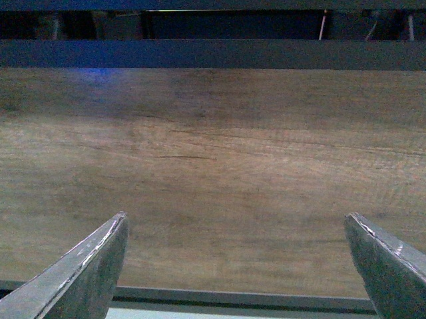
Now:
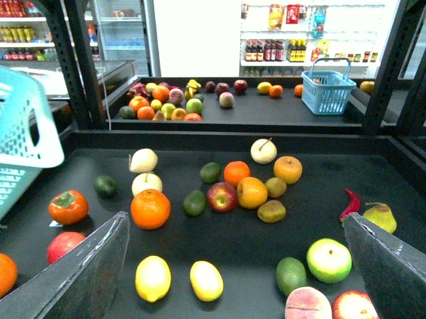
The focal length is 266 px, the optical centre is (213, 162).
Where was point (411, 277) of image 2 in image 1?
on the gripper
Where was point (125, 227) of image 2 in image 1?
on the gripper
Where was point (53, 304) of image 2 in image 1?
on the gripper
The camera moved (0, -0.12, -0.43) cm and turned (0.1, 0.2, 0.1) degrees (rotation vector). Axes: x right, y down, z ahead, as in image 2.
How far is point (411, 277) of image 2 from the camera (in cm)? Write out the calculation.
Match in image 1: it moves with the camera, so can't triangulate
Depth by eye ~ 7.0 cm
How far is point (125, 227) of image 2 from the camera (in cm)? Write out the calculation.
Match in image 1: it moves with the camera, so can't triangulate
Depth by eye ~ 9.9 cm
